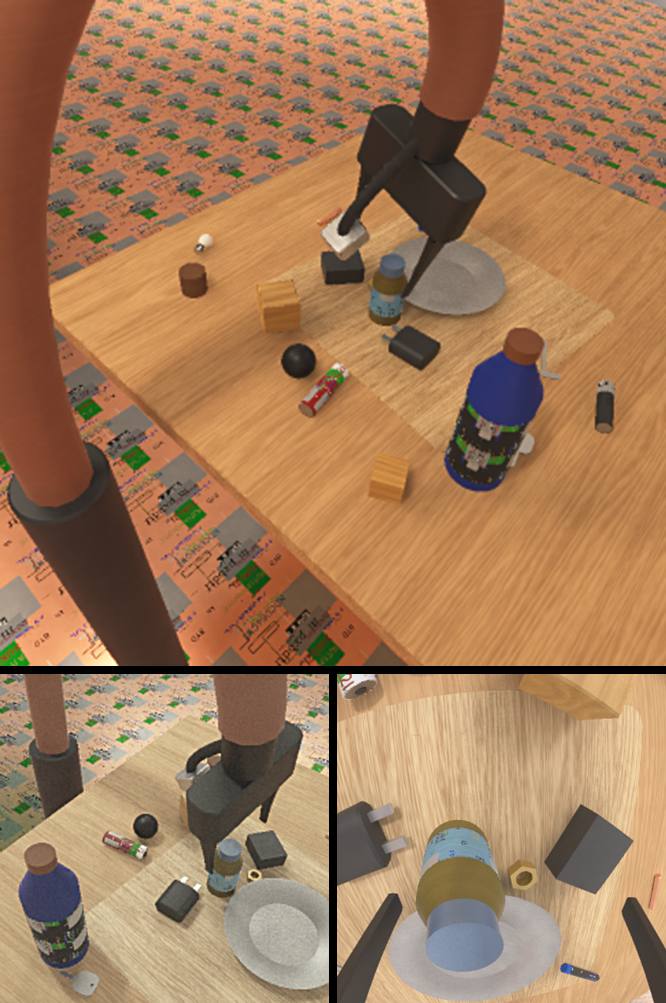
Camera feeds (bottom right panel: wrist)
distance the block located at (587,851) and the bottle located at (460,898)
0.098 meters

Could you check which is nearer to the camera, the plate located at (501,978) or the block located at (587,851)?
the block

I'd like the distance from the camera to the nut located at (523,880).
0.171 meters

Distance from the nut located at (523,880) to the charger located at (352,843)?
0.123 meters

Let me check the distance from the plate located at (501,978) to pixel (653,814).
0.230 meters

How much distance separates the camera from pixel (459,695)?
0.115 meters

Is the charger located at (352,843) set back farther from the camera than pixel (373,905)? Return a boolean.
false

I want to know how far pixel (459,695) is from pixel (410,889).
0.138 meters

